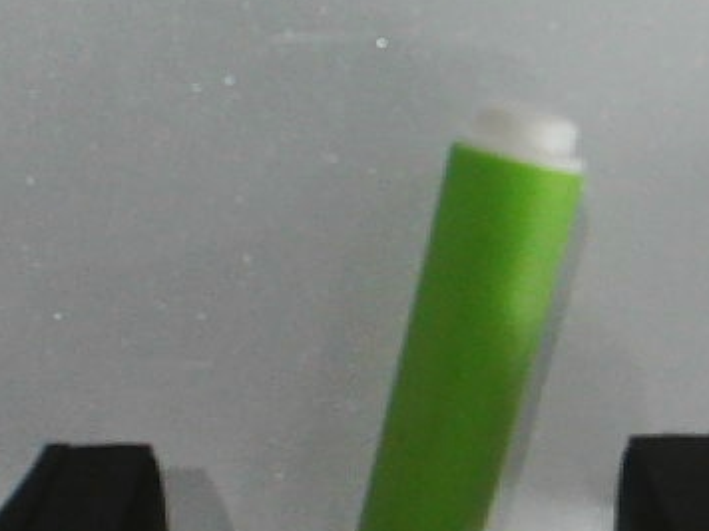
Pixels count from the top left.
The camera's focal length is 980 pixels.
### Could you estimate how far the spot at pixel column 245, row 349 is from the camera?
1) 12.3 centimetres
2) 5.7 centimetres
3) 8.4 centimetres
1)

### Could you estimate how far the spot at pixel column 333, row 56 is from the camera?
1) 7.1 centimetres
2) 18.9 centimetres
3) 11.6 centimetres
3)

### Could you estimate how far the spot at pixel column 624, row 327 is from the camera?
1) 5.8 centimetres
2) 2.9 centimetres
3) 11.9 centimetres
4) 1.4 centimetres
3)

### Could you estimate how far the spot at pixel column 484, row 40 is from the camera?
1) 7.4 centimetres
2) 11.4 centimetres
2)

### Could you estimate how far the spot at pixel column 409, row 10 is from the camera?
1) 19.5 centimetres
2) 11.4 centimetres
2)

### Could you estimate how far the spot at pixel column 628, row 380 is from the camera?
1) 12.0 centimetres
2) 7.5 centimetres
1)

